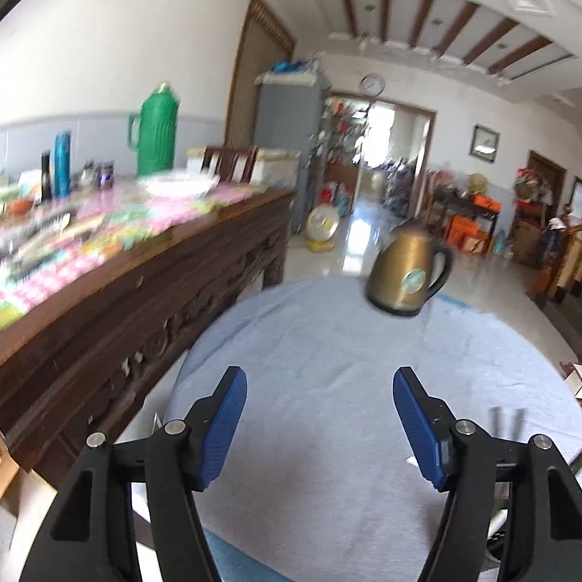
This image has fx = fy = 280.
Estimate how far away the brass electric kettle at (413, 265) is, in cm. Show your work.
Real size ≈ 20.4 cm
Opposite edges: (388, 312), (430, 235)
Size in the image = √((430 − 388)² + (312 − 235)²) = 88 px
Distance from the camera = focal length × real size / size in the image = 280 × 20.4 / 88 = 64.9 cm
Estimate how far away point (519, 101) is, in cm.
276.3
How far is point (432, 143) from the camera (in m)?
3.691
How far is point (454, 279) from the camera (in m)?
2.634
